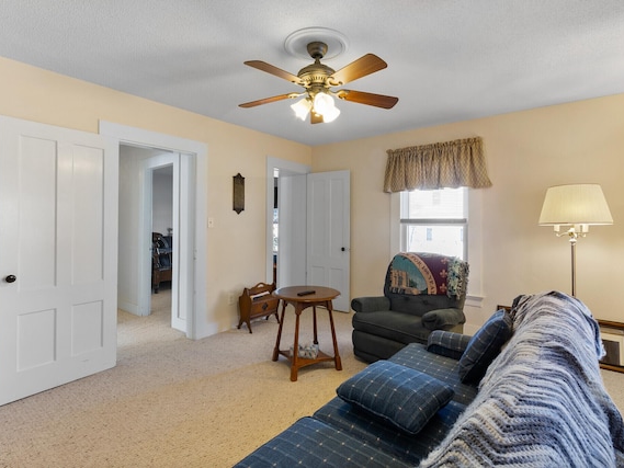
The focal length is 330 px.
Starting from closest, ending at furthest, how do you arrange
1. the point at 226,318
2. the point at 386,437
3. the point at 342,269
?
the point at 386,437 < the point at 226,318 < the point at 342,269

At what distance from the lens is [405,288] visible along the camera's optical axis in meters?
3.15

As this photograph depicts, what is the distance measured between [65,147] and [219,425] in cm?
239

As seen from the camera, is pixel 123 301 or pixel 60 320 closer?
pixel 60 320

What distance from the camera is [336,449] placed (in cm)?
119

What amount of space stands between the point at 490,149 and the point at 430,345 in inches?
95.4

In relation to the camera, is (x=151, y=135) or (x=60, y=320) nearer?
(x=60, y=320)

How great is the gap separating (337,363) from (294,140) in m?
3.16

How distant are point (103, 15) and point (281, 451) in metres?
2.44

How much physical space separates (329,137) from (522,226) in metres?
2.60

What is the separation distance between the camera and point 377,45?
7.22 ft

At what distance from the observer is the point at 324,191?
4.91 meters

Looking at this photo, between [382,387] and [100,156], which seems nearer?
[382,387]

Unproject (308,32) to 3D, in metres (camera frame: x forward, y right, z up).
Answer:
(2.06, -0.02, 1.25)

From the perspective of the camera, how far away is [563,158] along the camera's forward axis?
10.3ft

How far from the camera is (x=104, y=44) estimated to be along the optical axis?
2277 millimetres

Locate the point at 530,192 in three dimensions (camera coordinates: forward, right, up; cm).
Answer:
(333, 223, 43)

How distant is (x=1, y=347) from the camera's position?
2.40 meters

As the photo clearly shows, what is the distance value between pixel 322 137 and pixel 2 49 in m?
3.19

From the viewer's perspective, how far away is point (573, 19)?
1867 mm

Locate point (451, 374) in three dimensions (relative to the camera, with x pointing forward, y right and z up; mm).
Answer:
(1871, 795, -799)

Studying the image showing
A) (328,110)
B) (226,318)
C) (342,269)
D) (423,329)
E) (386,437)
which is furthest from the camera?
(342,269)

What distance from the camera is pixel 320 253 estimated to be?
497 cm
